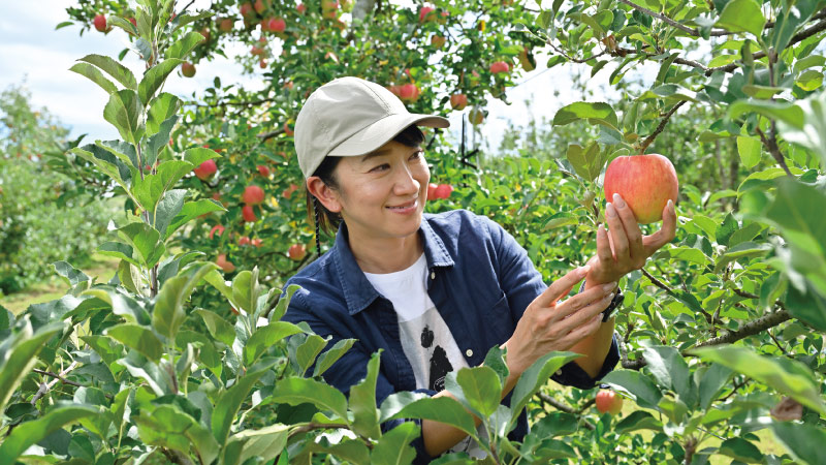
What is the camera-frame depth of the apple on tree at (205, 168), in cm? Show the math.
Opposite edges: (195, 176), (215, 162)
Physical size across the view ≈ 11.3 cm
Size in the image = √((215 - 195)² + (176 - 162)²) = 24 px
Focal length ≈ 620 px
Depth = focal length · physical size / size in the image = 620 · 11.3 / 24 = 291.9 cm
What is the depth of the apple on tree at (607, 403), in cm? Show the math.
Opposite edges: (595, 401), (623, 402)
Physical size across the view ≈ 10.5 cm
Size in the image = √((623 - 595)² + (402 - 401)²) = 28 px
Depth = focal length · physical size / size in the image = 620 · 10.5 / 28 = 232.5 cm
